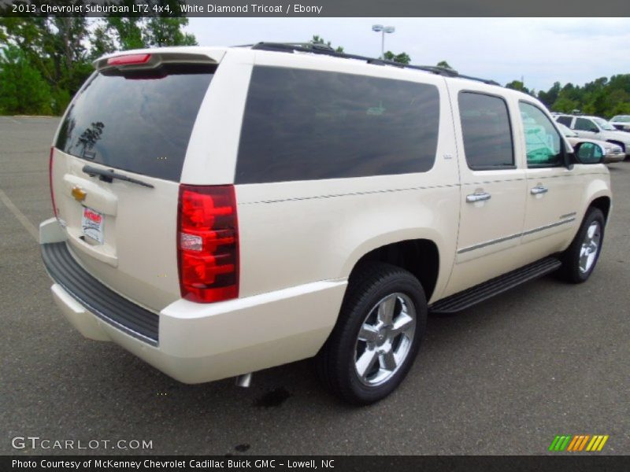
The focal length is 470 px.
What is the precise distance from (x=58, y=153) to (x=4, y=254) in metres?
2.76

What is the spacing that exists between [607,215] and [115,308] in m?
4.86

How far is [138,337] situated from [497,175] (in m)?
2.48

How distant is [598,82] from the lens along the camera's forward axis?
3051 inches

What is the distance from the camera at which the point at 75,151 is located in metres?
2.60

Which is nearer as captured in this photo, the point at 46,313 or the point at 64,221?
the point at 64,221

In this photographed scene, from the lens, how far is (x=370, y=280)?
8.27ft

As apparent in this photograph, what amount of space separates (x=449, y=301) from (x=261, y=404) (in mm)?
1466

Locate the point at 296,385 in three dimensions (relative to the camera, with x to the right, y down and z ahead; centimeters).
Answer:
(-11, 91, 288)

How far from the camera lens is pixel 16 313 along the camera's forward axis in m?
3.61

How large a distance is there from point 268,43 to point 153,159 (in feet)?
2.83

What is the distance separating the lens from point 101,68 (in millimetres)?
2684

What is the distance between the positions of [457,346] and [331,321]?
1518 millimetres

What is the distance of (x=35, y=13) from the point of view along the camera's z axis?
144 feet

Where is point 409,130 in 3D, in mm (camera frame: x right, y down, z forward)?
(543, -601, 2707)

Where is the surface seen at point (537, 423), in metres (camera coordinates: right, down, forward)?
(1.21, 1.03, 2.58)

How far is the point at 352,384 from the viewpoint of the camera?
254 centimetres

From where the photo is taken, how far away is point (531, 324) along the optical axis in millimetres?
3811

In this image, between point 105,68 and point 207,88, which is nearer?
point 207,88

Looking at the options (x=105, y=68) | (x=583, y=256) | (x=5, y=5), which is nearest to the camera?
(x=105, y=68)

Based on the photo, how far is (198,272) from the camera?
6.33ft

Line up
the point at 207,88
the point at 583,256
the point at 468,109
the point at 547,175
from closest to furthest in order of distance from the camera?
the point at 207,88, the point at 468,109, the point at 547,175, the point at 583,256

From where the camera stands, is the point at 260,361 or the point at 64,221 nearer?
the point at 260,361
